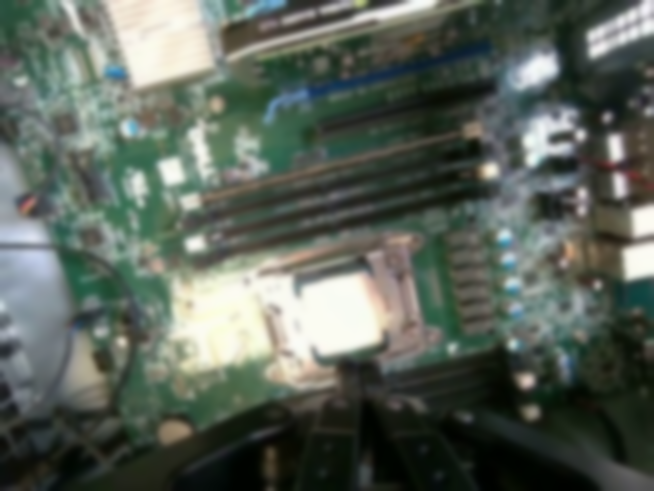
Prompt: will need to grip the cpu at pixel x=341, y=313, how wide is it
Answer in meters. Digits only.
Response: 0.039

